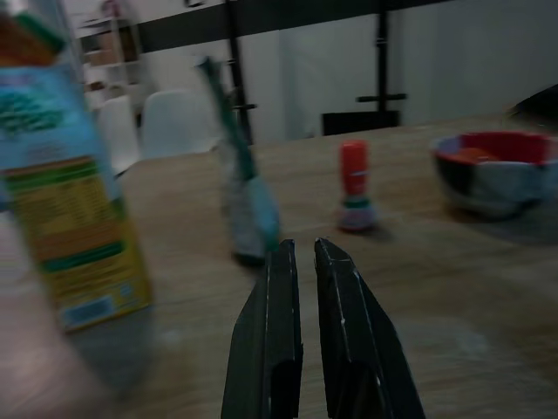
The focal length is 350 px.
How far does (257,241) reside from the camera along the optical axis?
0.968ft

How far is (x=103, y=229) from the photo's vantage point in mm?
243

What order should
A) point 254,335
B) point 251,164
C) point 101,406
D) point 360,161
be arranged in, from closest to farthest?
point 254,335
point 101,406
point 251,164
point 360,161

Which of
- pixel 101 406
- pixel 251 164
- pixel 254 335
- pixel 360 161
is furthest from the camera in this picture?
pixel 360 161

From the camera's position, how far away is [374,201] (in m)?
0.422

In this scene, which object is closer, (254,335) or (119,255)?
(254,335)

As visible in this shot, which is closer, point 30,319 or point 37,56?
point 37,56

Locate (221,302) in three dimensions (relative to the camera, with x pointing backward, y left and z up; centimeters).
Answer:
(-27.8, 4.6, -7.5)

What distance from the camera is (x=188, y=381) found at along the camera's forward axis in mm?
211

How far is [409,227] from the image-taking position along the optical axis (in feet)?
1.167

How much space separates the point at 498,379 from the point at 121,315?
0.844 feet

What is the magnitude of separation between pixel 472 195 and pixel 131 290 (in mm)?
314

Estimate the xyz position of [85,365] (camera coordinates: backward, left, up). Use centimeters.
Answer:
(-23.2, 12.9, -10.5)

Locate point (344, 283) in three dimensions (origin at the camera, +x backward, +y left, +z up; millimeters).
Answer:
(-80, -15, -17)

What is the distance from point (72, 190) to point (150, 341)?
0.116 m

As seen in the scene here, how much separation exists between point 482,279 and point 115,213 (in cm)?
27.9

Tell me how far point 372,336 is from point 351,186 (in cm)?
28.5

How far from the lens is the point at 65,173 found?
221mm

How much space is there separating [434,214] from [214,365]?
277 mm

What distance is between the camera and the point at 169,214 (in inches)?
17.99

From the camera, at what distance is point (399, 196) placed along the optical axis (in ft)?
1.397

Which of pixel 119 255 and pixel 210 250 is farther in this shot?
pixel 210 250

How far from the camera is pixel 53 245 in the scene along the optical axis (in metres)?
0.232
